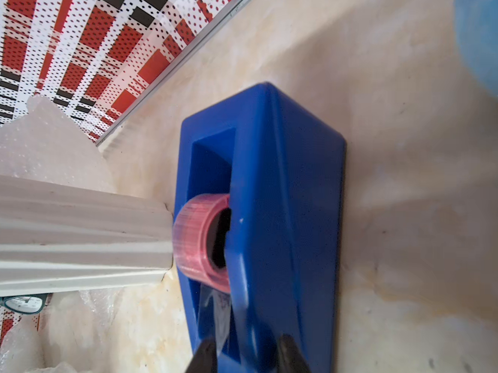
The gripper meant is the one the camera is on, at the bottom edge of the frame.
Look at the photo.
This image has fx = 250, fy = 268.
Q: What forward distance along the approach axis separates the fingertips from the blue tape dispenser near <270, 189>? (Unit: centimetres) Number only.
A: 2.4
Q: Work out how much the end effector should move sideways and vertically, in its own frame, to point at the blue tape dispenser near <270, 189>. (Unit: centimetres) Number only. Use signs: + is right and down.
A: (1.0, -5.5)
